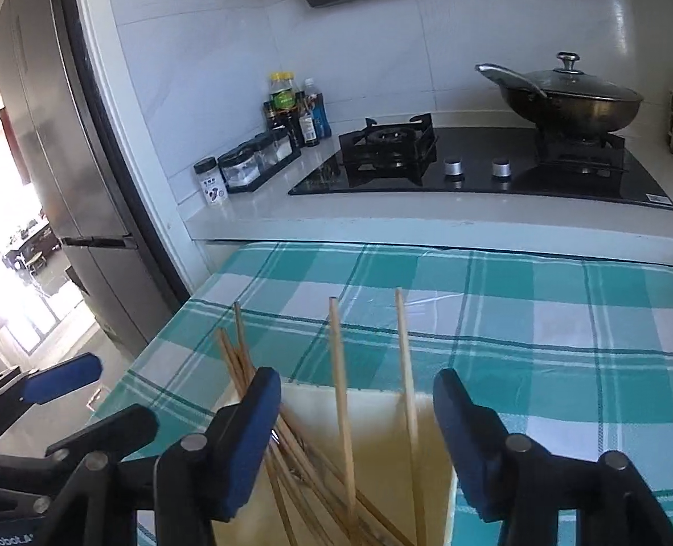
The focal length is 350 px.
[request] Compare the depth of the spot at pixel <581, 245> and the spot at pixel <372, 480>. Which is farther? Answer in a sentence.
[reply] Of the two, the spot at pixel <581, 245> and the spot at pixel <372, 480>, the farther is the spot at pixel <581, 245>.
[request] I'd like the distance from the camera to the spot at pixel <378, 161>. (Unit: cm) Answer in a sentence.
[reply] The image puts the spot at pixel <378, 161> at a depth of 74.1 centimeters.
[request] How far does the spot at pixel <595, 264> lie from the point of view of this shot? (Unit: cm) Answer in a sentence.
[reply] The camera depth at the spot at pixel <595, 264> is 40.4 centimeters.
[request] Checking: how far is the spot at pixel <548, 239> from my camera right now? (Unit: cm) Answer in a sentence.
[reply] The z-distance from the camera to the spot at pixel <548, 239> is 44.0 centimeters.
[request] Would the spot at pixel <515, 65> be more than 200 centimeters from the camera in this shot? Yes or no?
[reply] No
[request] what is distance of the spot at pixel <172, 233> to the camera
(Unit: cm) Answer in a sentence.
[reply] Relative to the camera, the spot at pixel <172, 233> sits at a depth of 74.2 centimeters.
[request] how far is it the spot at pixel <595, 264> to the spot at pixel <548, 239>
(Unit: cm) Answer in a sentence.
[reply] The spot at pixel <595, 264> and the spot at pixel <548, 239> sit about 8.3 centimeters from each other.
